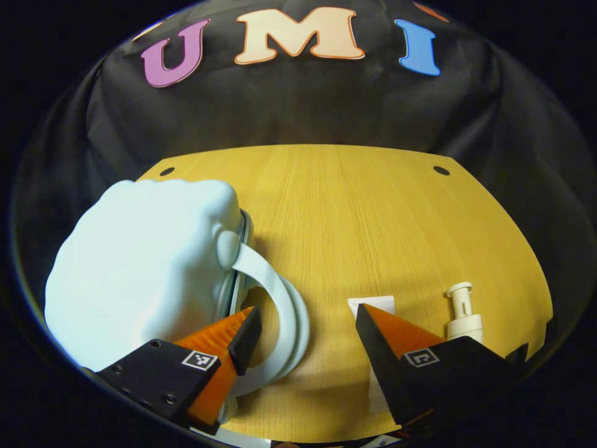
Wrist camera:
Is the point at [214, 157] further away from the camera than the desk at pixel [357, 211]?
yep
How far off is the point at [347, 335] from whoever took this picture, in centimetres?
It's about 18.2 cm away.
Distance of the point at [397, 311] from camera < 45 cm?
yep
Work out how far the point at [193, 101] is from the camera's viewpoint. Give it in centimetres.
Its depth is about 43.0 cm.
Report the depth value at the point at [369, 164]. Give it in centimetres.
Roughly 45.8 cm from the viewpoint.
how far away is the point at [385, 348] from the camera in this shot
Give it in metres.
It's roughly 0.082 m from the lens.
